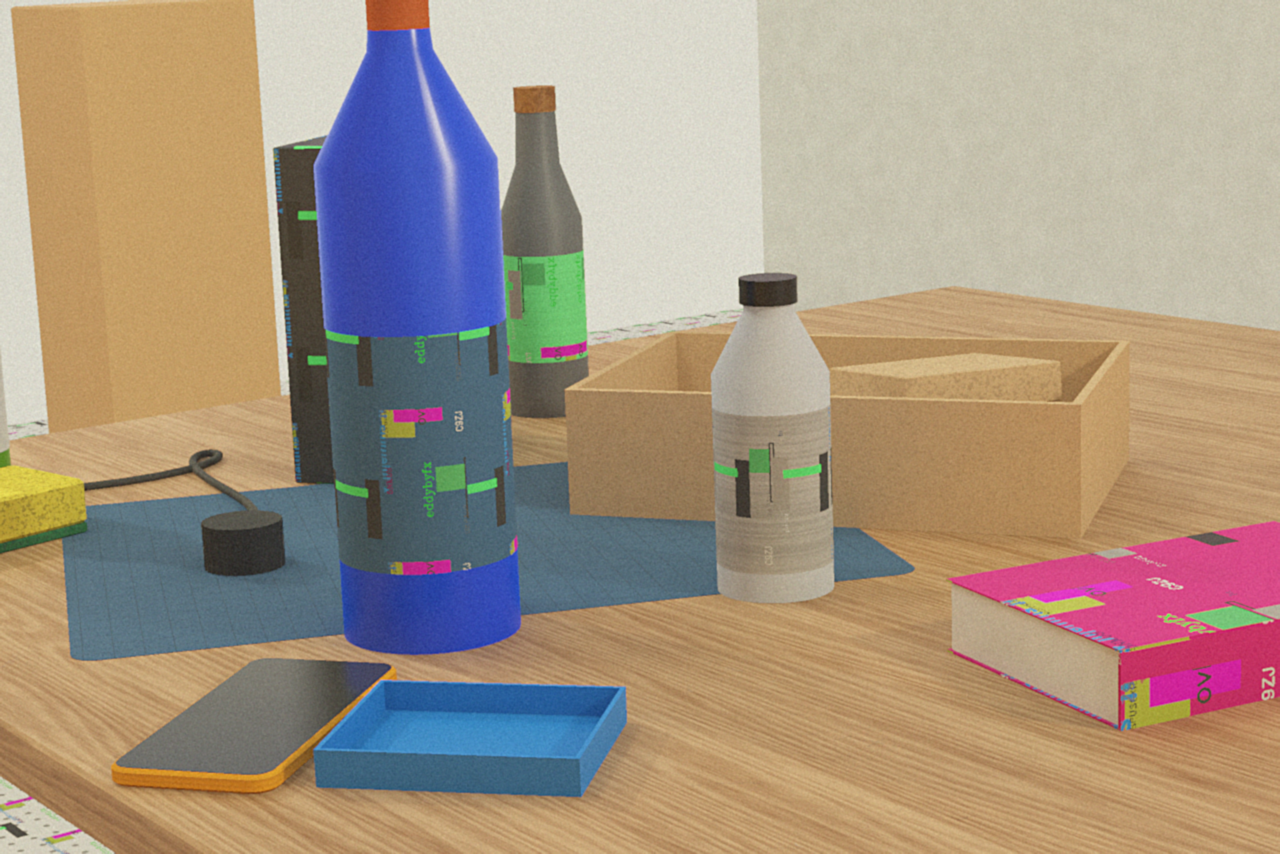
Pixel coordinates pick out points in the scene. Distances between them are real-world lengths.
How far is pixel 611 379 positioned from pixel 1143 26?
431.9 cm

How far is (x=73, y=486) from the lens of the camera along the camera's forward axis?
4.591ft

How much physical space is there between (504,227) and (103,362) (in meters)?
2.406

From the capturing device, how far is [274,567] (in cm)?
131.0

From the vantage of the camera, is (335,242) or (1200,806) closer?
(1200,806)

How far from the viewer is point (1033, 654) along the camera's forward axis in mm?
1061

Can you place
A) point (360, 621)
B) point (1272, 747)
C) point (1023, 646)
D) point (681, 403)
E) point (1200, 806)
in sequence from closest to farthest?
point (1200, 806) < point (1272, 747) < point (1023, 646) < point (360, 621) < point (681, 403)

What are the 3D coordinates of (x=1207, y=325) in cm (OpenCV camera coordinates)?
(46.6, -8.3, 196.0)

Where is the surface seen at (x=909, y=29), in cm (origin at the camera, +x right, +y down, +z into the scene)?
(70.4, -103.8, 623.2)

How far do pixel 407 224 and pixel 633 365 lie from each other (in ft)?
1.333

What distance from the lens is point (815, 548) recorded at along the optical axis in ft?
3.977

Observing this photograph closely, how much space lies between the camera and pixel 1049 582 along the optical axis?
110.3cm

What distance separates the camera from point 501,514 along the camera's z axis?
115.6 cm

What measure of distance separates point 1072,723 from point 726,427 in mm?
266

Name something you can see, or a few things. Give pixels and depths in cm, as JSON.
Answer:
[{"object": "bottle", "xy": [416, 353], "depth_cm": 111.7}]

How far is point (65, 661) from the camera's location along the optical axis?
1159 millimetres

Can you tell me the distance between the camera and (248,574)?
4.270 feet

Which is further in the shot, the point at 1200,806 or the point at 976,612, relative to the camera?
the point at 976,612
